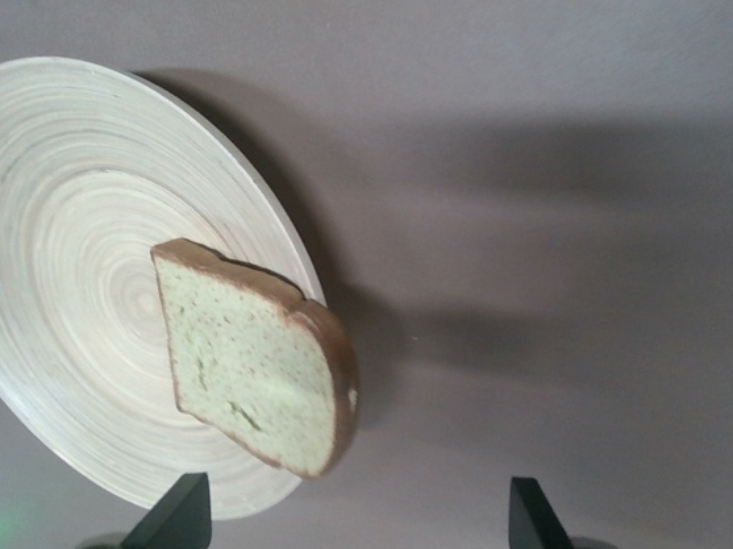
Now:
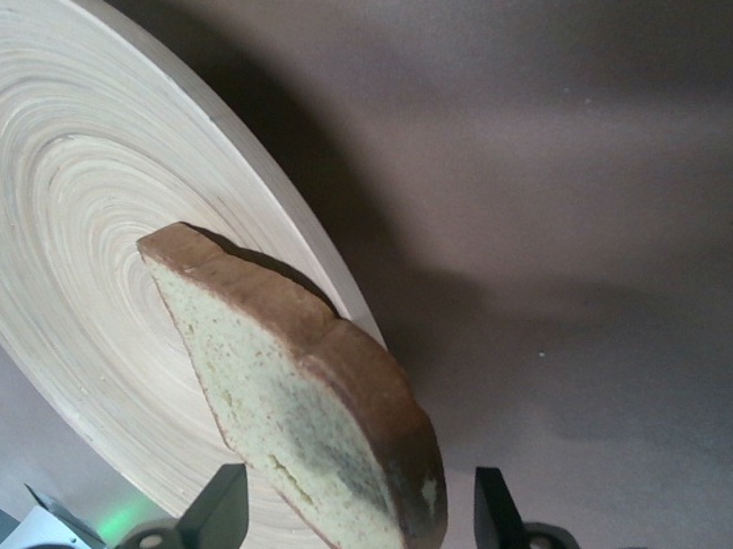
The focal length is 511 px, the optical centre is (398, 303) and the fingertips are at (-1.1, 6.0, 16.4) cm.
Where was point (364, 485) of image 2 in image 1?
[314, 394]
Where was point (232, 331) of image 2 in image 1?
[232, 305]
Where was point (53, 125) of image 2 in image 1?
[94, 161]
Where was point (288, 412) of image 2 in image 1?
[265, 356]
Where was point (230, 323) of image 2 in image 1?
[233, 299]
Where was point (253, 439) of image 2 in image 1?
[218, 391]
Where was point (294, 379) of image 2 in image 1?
[279, 330]
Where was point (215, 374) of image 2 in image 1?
[192, 346]
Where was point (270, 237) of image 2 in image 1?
[260, 251]
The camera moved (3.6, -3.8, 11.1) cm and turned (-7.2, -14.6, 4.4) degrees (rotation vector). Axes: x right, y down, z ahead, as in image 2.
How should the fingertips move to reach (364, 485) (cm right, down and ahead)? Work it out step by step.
In image 1: (314, 394)
Lens distortion: small
With the camera's turn undone = (314, 394) rotated by (7.2, 14.6, -4.4) degrees = (450, 329)
Parallax in y = 329 - 485 = -156 px
Pixels from centre = 329 - 303 = 26 px
Depth = (focal length × move down - pixels from centre × move ahead) / parallax = (511 × (-3.8) - 26 × 11.1) / (-156) = (-1941.8 - 288.6) / (-156) = -2230.4 / (-156) = 14.3 cm
Right of the camera = (x - centre x) × depth / focal length = (364 - 398) × 14.3 / 511 = -1.0 cm
Down from the camera = (y - centre y) × depth / focal length = (485 - 303) × 14.3 / 511 = 5.1 cm
From the fingertips = (right, down, depth) - fingertips = (-1.0, 5.1, 14.3) - (-1.1, 6.0, 16.4) = (0.1, -0.9, -2.1) cm
Would closing now pinch that exact spot? maybe
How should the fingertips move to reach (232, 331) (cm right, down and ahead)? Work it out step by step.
In image 1: (232, 305)
Lens distortion: small
With the camera's turn undone = (232, 305) rotated by (7.2, 14.6, -4.4) degrees = (365, 249)
Parallax in x = 365 - 232 = 133 px
Pixels from centre = 365 - 398 = -33 px
Depth = (focal length × move right - pixels from centre × move ahead) / parallax = (511 × 3.6 - (-33) × 11.1) / 133 = (1839.6 - (-366.3)) / 133 = 2205.9 / 133 = 16.6 cm
Right of the camera = (x - centre x) × depth / focal length = (232 - 398) × 16.6 / 511 = -5.4 cm
Down from the camera = (y - centre y) × depth / focal length = (331 - 303) × 16.6 / 511 = 0.9 cm
From the fingertips = (right, down, depth) - fingertips = (-5.4, 0.9, 16.6) - (-1.1, 6.0, 16.4) = (-4.3, -5.1, 0.2) cm
Would closing now pinch that exact spot? no
